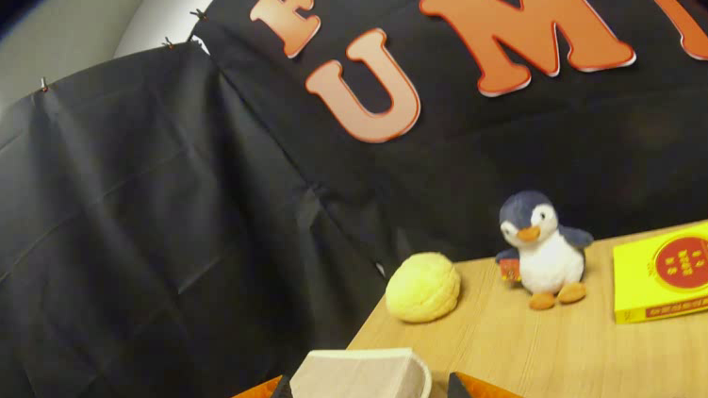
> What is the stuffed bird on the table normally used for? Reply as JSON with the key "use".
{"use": "playing, cuddling or decoration"}
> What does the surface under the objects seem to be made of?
It seems to be made of wood or a wood-effect board.
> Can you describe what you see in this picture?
A plush penguin, a round yellow object and a yellow box with a red circle sit on a pale wooden table in front of a black sheet with big orange letters.
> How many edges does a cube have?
A cube has 12 edges.
> If I'm looking through this camera, how far away is the penguin toy at pixel (543, 251) (m)?
About 0.421 m from the camera.
> Compute the depth of the yellow round plush at pixel (422, 287) in camera coordinates. Answer in m.
Approximately 0.578 m.
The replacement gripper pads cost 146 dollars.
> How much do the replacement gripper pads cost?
The replacement gripper pads cost 146 dollars.
